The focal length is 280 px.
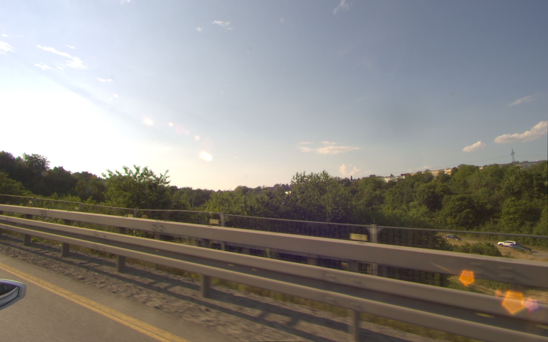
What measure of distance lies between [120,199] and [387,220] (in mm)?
26818

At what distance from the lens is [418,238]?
30348mm

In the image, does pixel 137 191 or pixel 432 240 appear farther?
pixel 432 240

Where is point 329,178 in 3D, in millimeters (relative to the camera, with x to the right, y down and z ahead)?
(6988, 336, 35662)

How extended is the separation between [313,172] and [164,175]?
59.6ft

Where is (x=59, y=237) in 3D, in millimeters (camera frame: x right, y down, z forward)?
(-4041, 1108, 5263)

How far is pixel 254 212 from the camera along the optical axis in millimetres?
22052

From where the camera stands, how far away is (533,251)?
74.5m

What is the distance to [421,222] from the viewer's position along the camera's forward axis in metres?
33.1

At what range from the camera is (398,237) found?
3100 cm

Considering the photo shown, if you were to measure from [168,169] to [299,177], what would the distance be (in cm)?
1648

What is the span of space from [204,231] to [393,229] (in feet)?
68.6

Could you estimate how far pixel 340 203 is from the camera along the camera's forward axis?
31.1 meters

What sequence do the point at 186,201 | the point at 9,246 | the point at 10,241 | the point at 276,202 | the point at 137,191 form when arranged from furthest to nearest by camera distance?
the point at 276,202
the point at 186,201
the point at 137,191
the point at 10,241
the point at 9,246

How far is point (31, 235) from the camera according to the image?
688 centimetres

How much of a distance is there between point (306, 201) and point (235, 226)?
661cm

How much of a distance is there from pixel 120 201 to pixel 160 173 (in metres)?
4.25

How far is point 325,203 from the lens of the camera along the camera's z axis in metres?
29.4

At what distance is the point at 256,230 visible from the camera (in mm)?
21367

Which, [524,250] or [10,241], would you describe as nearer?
[10,241]

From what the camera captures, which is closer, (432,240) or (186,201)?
(186,201)

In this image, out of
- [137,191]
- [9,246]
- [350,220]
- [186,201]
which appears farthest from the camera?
[350,220]

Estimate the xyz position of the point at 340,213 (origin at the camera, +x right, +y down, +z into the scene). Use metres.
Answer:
(6.33, 3.43, 27.00)
